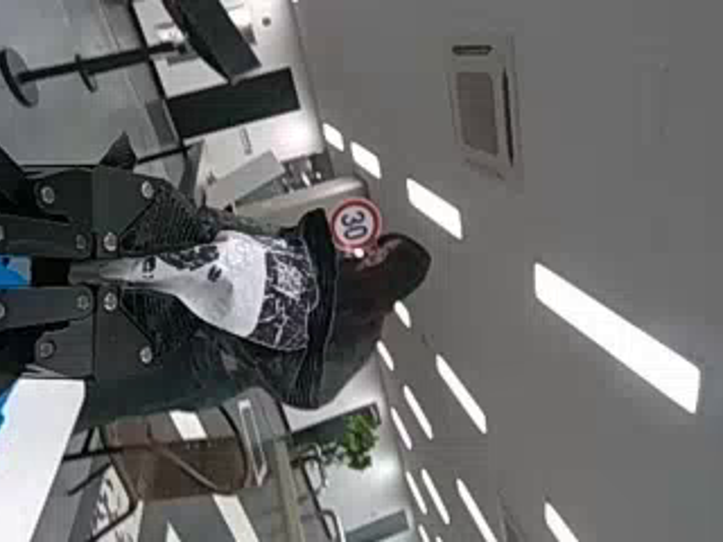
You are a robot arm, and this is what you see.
Compare the depth of the point at 611,324 and the point at 663,317; which is closer to the camera? Reply in plain English. -> The point at 663,317 sits closer.
Give me the range from the camera to the point at 511,62. Round it. Reply in plain English. -> It's roughly 10 feet from the lens.
Quick one: the point at 484,312 or the point at 613,455, which is farther out from the camera? Reply in plain English. -> The point at 484,312 lies farther out.
